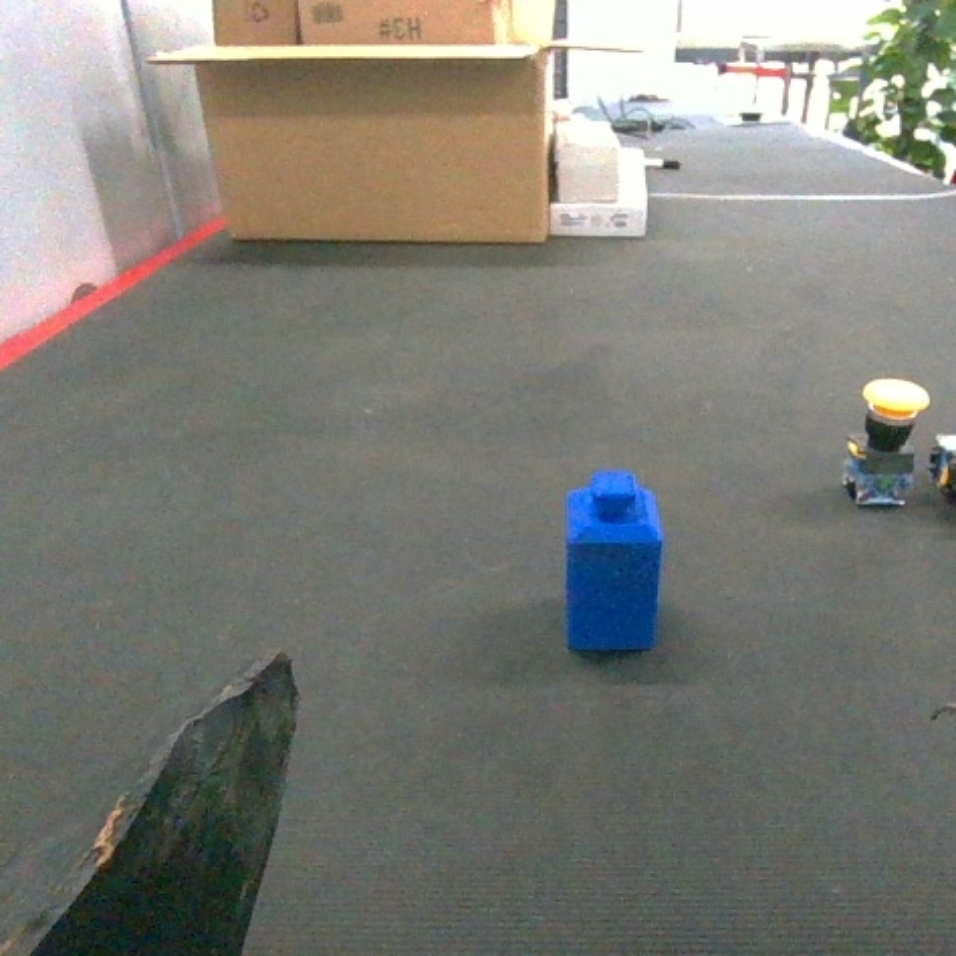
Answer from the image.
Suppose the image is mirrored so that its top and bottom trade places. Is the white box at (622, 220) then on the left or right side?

right

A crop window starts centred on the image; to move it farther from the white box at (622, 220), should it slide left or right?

left

